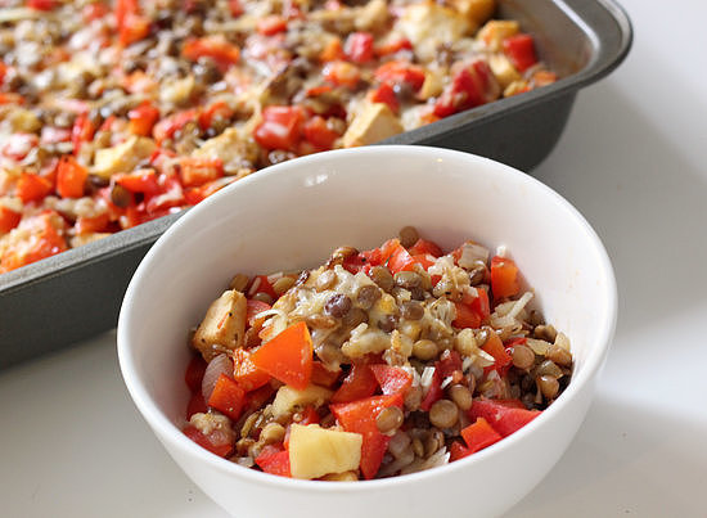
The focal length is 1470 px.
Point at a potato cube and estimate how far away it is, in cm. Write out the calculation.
Pixel: (323, 451)
Opposite edges: (289, 451), (360, 451)
Span in the image = 360 − 289 = 71 px
Real span ≈ 1.7 cm
Distance = focal length × real span / span in the image = 1470 × 1.7 / 71 = 35.2 cm
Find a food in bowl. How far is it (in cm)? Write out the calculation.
Pixel: (372, 361)
Opposite edges: (190, 388), (564, 338)
Span in the image = √((564 − 190)² + (388 − 338)²) = 377 px
Real span ≈ 9.4 cm
Distance = focal length × real span / span in the image = 1470 × 9.4 / 377 = 36.7 cm
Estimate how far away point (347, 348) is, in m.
0.362
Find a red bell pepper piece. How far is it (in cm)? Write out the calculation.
Pixel: (366, 428)
Opposite edges: (364, 400), (372, 477)
Span in the image = √((372 − 364)² + (477 − 400)²) = 77 px
Real span ≈ 1.9 cm
Distance = focal length × real span / span in the image = 1470 × 1.9 / 77 = 36.3 cm
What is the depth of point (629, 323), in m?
0.438
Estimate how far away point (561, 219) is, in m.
0.383
